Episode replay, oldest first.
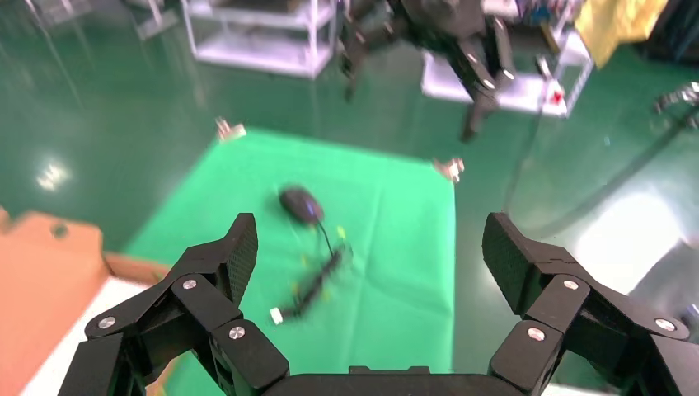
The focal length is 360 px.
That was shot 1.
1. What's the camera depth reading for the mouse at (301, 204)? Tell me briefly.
About 65.7cm from the camera.
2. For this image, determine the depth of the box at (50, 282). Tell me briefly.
51.7cm.
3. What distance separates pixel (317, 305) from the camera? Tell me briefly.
Estimated at 55.1cm.
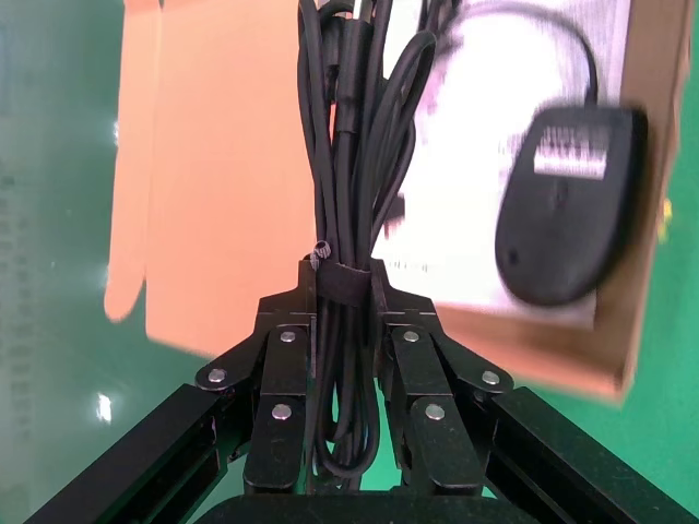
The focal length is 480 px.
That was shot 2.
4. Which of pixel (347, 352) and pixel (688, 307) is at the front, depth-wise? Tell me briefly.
Pixel (347, 352) is in front.
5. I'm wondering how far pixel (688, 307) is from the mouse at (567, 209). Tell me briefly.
About 7.0cm.
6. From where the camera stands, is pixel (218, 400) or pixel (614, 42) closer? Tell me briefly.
Should be pixel (218, 400).
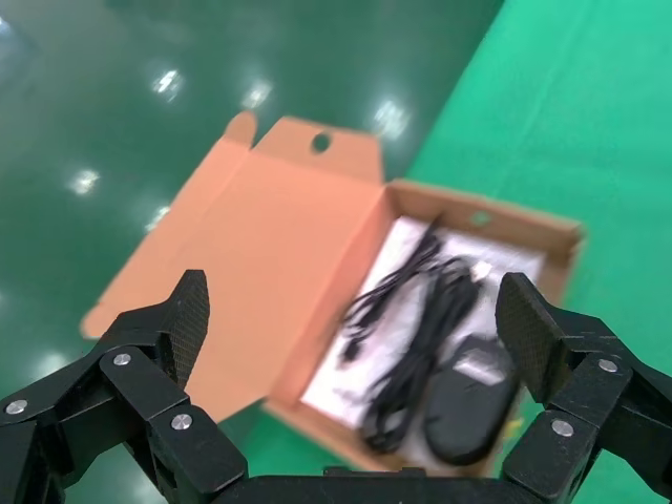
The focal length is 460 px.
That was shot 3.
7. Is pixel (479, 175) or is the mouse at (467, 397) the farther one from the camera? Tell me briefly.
Farther: pixel (479, 175)
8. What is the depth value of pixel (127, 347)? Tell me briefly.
Somewhere near 10.9cm.
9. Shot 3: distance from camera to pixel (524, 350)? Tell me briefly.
13.9cm, roughly.
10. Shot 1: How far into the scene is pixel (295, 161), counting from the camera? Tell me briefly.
Close to 76.4cm.
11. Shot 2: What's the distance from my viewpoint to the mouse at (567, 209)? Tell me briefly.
The depth is 24.6cm.
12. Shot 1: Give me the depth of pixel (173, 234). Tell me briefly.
Its depth is about 62.2cm.
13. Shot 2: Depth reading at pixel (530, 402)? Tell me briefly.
It's roughly 10.3cm from the lens.
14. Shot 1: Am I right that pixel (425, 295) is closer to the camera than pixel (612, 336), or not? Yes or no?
No.
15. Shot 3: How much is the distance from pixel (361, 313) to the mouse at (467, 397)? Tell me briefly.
Estimated: 11.8cm.
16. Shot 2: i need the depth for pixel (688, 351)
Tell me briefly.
It's roughly 23.3cm from the lens.
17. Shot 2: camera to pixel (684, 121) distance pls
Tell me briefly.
Depth: 22.7cm.
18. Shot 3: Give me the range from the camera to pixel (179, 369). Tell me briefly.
Pixel (179, 369) sits about 12.6cm away.
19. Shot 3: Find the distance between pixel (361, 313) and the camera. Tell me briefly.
It's 41.7cm away.
